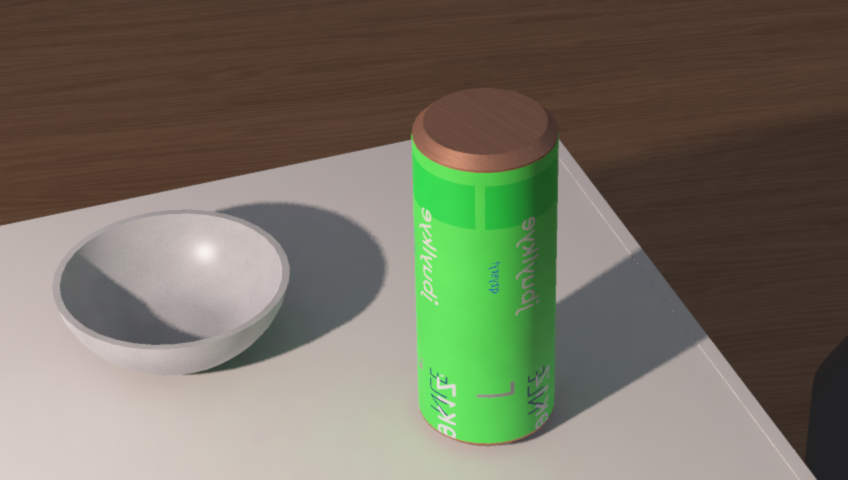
Is the spot at 143,200 or the spot at 257,154 the nearer one? The spot at 143,200
Estimate, in the real 3D scene, the distance from the can @ 485,264 to the bowl @ 172,290. Answer in cm. 18.4 cm
How far is the can @ 485,264 from where the picture was taken (cm)? 82.7 cm
Find the distance between the bowl @ 172,290 and the camera. Answer in cm. 96.0 cm
At what distance from the camera does the spot at 170,168 appear (cm)? 163.5 cm
Estimate depth: the spot at 283,287. Answer in cm. 91.6 cm
Please identify which of the spot at 622,209 and the spot at 617,461 is nearest the camera. The spot at 617,461
